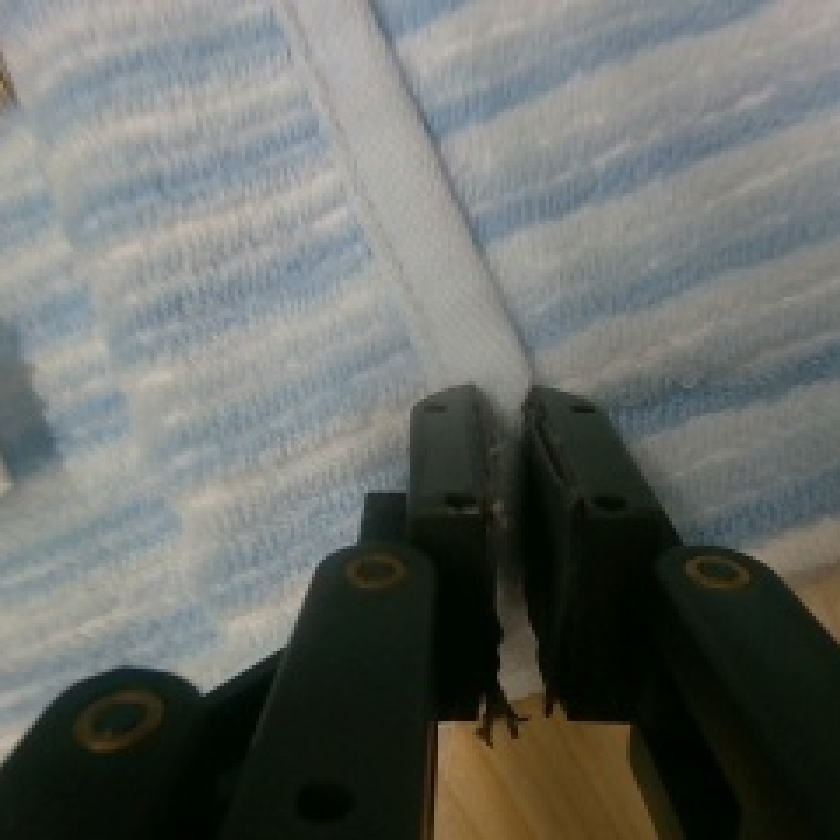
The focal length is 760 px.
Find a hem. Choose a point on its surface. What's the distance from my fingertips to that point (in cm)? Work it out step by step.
Where the fingertips would meet: at (485, 463), depth ≈ 11.2 cm
Hem: at (421, 225), depth ≈ 10.7 cm
Ahead = object depth - fingertip depth = 10.7 - 11.2 = -0.5 cm
Right of the fingertips ≈ -0.9 cm
Down from the fingertips ≈ -3.4 cm
Distance = sqrt(ahead^2 + right^2 + down^2) = sqrt((-0.5)^2 + (-0.9)^2 + (-3.4)^2) = 3.6 cm
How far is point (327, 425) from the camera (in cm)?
10.5
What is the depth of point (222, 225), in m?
0.112
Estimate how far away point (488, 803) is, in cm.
11.8
